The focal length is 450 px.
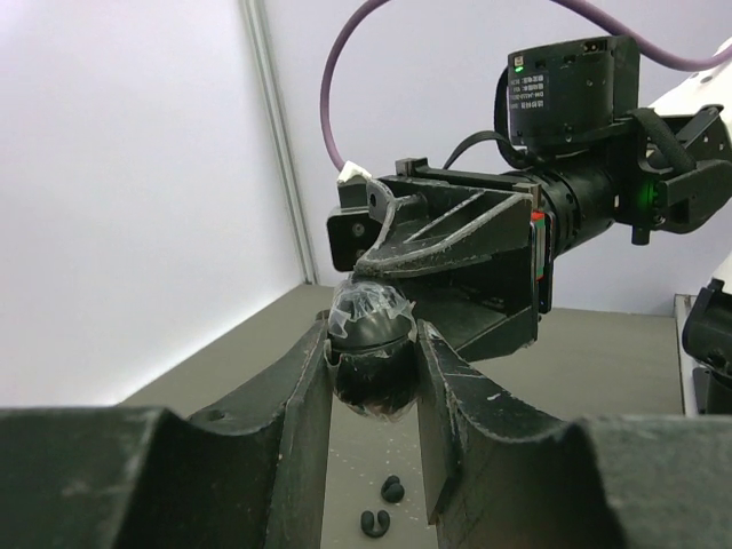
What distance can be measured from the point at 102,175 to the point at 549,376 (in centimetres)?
69.0

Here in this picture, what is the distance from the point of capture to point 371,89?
0.82 metres

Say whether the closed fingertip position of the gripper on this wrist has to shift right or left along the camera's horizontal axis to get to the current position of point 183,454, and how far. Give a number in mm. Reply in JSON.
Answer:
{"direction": "left", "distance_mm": 18}

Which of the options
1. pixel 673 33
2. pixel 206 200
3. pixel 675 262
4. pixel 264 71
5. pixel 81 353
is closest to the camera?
pixel 673 33

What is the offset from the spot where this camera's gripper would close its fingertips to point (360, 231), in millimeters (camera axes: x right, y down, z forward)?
(-8, -48, 145)

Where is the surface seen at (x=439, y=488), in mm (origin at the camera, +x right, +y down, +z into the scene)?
(13, 42, 87)

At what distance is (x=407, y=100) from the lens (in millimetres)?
789

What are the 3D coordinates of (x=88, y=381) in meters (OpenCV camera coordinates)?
(-0.418, 0.157, 0.652)

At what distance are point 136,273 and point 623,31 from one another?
70.5cm

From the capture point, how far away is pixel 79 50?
61.6cm

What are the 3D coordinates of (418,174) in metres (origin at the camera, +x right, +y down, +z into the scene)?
(0.024, -0.053, 0.234)

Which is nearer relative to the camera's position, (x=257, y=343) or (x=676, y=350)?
(x=676, y=350)

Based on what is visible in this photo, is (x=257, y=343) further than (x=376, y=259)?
Yes

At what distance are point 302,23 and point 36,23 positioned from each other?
42.8 centimetres

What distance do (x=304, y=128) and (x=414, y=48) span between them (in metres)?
0.28

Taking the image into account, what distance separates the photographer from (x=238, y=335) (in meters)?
0.81

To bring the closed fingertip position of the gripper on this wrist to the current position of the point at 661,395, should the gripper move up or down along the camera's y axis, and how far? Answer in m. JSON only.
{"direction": "down", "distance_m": 0.119}

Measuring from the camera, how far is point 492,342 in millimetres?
187

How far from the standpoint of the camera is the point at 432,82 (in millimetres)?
755

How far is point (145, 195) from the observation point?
71.4cm

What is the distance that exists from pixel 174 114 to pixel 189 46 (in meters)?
0.13

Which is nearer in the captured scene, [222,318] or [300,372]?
[300,372]

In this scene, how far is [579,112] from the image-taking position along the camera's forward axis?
24.0 cm

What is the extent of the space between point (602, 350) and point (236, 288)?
652 mm

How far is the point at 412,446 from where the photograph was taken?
49.0 centimetres

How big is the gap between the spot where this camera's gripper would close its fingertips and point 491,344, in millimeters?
62

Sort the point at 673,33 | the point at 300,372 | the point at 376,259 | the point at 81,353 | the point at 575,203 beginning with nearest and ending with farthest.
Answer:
the point at 300,372 → the point at 376,259 → the point at 575,203 → the point at 673,33 → the point at 81,353
